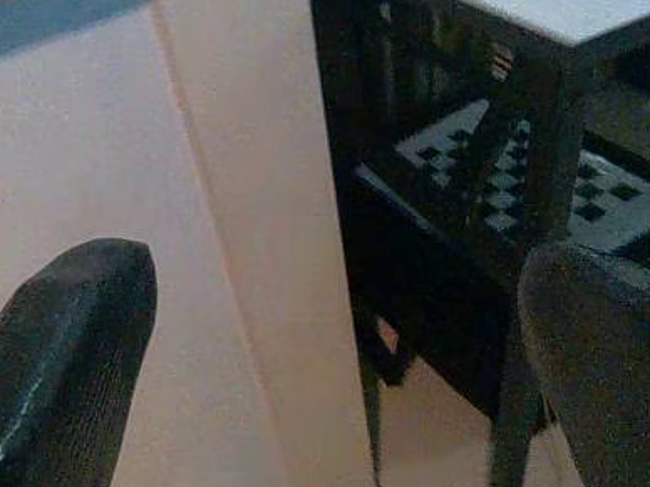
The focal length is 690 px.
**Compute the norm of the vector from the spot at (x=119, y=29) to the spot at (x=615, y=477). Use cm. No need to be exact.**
39 centimeters

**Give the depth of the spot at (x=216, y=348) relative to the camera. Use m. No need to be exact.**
0.61 meters

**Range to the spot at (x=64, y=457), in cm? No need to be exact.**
7 centimeters

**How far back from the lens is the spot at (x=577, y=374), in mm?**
92 millimeters

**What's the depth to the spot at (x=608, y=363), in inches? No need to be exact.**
3 inches

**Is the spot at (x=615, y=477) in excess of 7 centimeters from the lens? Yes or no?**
Yes

